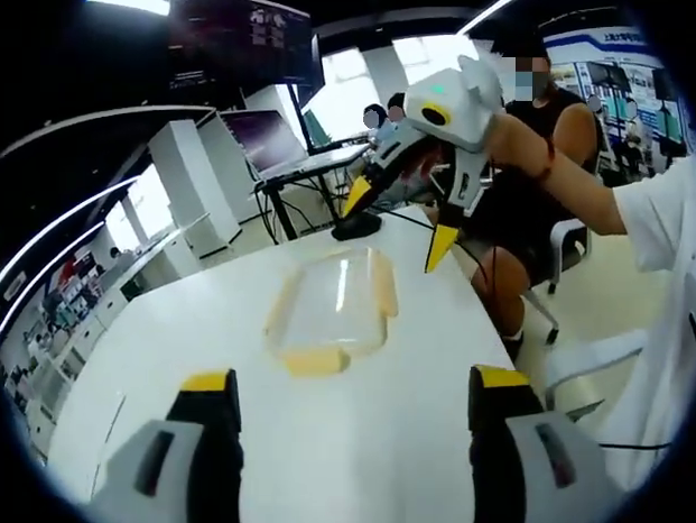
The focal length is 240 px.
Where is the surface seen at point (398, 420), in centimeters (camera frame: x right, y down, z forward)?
(3.8, 12.1, 14.8)

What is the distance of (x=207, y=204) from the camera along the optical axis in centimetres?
342.9

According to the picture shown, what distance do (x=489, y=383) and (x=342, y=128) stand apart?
4.545 meters

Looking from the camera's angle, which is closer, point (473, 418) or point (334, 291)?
point (473, 418)

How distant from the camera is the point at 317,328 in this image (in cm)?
26.8

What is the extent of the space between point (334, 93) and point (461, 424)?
185.26 inches

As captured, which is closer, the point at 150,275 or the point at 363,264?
the point at 363,264

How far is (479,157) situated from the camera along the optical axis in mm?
186

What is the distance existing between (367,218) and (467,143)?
296 mm

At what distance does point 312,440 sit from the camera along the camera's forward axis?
0.497 feet

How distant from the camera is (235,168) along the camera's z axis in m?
3.972

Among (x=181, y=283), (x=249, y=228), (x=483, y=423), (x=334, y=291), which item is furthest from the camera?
(x=249, y=228)

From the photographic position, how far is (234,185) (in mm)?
4099

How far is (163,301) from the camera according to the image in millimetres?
551

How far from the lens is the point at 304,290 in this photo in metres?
0.349

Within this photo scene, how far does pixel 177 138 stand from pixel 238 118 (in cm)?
380.3

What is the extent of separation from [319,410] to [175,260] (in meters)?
2.872

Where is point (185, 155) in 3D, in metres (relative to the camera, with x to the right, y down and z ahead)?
(-2.744, -1.779, 2.992)

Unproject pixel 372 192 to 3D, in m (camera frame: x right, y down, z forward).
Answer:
(0.025, -0.071, 0.237)

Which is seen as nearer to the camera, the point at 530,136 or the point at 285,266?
the point at 530,136

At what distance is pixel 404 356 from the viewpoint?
0.655 feet

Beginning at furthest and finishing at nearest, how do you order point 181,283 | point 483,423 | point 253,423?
1. point 181,283
2. point 253,423
3. point 483,423

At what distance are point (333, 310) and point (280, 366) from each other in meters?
0.094
